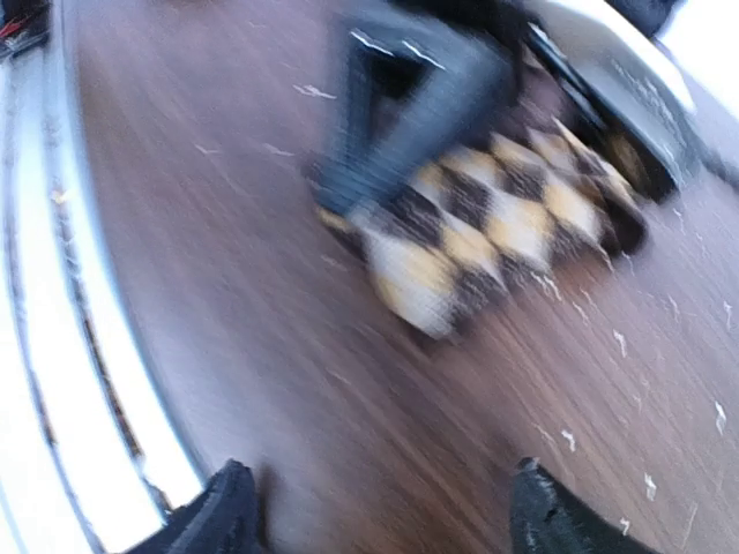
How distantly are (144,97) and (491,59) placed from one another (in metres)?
0.18

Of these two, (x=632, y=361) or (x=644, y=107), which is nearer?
(x=644, y=107)

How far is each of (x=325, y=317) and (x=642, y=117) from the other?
123 mm

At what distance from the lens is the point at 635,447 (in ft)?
0.40

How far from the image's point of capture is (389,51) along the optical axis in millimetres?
121

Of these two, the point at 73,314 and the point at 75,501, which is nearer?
the point at 75,501

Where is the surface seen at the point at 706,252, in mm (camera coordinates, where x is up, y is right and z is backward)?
(14, 210, -187)

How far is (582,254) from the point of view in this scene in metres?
0.17

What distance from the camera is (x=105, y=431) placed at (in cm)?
10.0

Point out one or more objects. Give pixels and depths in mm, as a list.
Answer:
- sock (497, 218): 154 mm

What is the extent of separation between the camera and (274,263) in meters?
0.14

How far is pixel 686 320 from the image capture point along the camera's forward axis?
15.7 centimetres

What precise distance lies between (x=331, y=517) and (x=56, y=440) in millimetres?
96

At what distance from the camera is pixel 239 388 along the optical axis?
0.12m

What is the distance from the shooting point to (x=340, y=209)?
134mm

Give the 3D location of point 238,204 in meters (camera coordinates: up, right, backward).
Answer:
(0.028, -0.056, -0.151)

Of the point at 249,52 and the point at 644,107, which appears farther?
the point at 249,52

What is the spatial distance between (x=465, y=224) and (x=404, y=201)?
0.03 m
